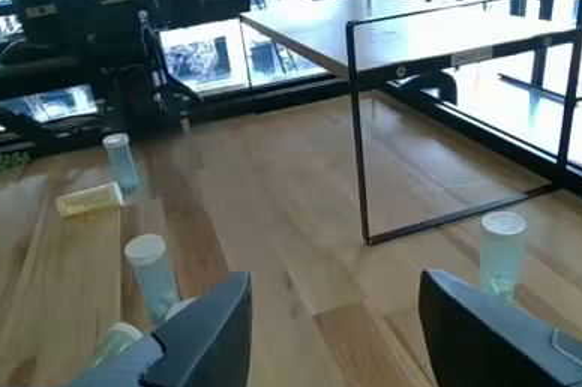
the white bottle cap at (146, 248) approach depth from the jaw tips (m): 0.205
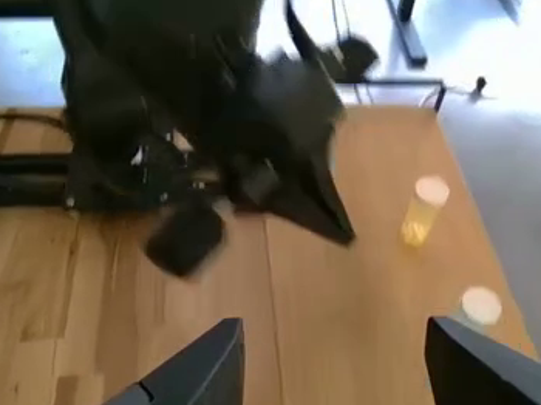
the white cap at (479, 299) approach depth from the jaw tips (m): 0.205
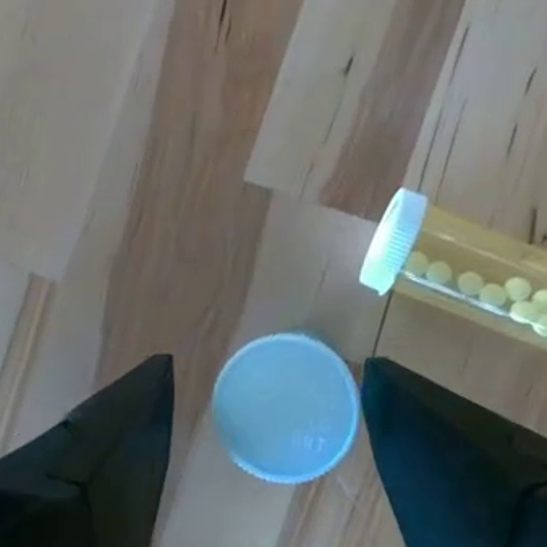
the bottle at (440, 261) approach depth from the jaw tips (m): 0.050
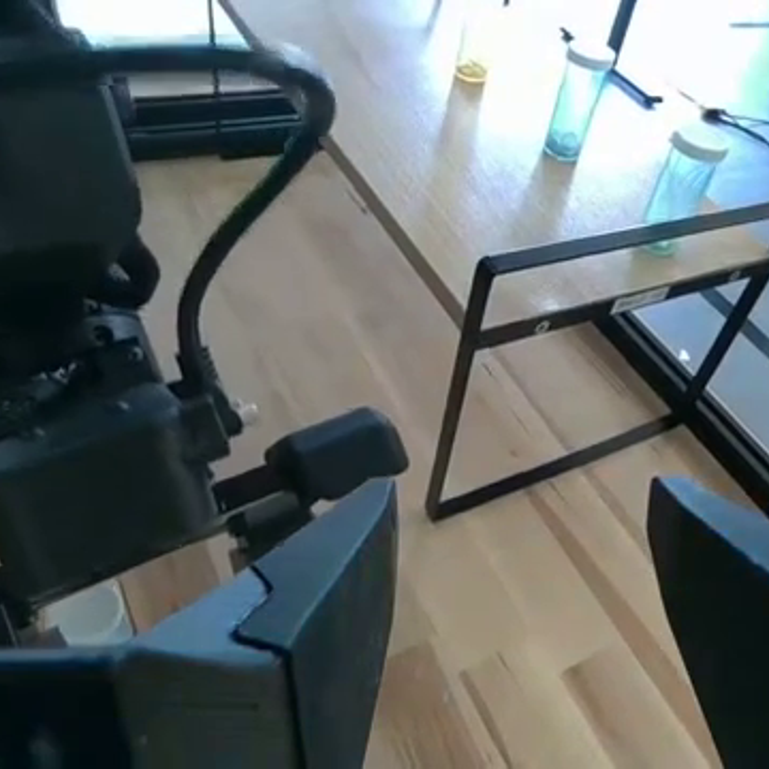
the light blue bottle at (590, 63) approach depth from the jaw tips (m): 0.314
